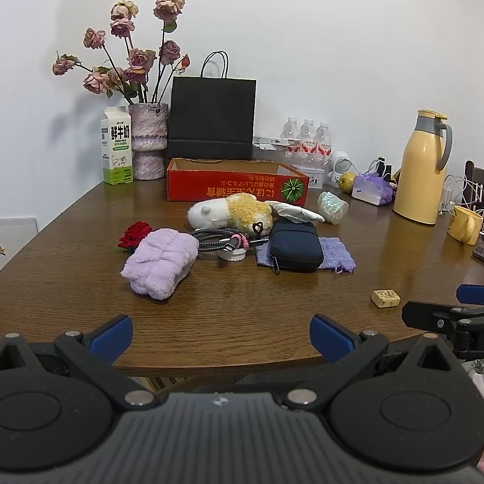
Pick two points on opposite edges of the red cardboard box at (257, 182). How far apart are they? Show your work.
Actual size: about 31.9 cm
Edge pixels: (167, 179), (308, 184)
Apparent size = sqrt((308 - 167)^2 + (184 - 179)^2) = 141 px
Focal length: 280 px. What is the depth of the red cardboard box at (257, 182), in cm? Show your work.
Distance = focal length * actual size / apparent size = 280 * 31.9 / 141 = 63.3 cm
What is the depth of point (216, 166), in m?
0.791
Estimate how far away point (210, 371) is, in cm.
20.6
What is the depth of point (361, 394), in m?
0.055
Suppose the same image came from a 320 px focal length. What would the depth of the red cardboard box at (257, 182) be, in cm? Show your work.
Distance = focal length * actual size / apparent size = 320 * 31.9 / 141 = 72.4 cm
